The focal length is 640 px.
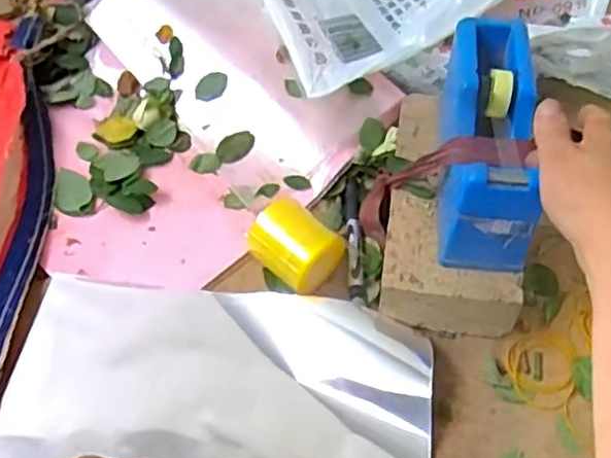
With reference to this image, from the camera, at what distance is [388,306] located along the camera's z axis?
0.515 m

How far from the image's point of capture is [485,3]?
643mm

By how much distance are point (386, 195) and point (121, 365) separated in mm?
261

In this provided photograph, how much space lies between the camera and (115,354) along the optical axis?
1.670ft

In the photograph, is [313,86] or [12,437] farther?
[313,86]

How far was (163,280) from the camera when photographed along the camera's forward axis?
558 millimetres

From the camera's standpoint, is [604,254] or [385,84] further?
[385,84]

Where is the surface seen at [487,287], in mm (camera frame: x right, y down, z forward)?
(143, 46, 492)

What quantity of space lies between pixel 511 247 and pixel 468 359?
103 millimetres

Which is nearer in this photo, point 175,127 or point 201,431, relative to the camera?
point 201,431

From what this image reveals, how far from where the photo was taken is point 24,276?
546mm

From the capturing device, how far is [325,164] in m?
0.621

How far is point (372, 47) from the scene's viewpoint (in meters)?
0.650

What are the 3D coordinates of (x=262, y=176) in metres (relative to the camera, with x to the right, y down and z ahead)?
(-0.041, -0.050, 0.623)

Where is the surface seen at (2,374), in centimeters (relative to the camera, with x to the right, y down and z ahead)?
(-22.9, 11.1, 49.5)

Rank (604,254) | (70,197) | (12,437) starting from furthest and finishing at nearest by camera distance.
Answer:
(70,197), (12,437), (604,254)

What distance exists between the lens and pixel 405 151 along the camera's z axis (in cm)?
59.4

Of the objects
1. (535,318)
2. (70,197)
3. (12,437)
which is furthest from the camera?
(70,197)

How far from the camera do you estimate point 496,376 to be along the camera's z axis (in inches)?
19.79

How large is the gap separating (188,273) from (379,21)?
0.327m

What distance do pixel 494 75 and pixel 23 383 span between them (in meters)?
0.432

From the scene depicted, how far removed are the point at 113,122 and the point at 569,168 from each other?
46.1 cm

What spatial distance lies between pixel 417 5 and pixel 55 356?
1.572 ft
